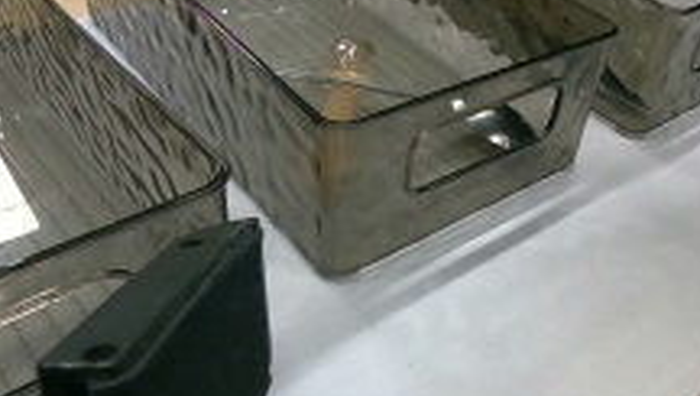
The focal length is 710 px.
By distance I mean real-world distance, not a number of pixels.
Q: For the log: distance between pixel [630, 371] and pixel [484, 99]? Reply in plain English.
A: Roughly 11.7 cm.
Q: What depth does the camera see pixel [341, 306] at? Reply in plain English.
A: The camera is 27.5 cm from pixel [341, 306].
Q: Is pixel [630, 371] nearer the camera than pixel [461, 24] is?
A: Yes
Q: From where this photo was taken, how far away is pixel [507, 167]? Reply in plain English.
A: About 30.6 cm from the camera.
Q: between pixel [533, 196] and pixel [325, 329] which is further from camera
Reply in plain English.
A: My answer is pixel [533, 196].
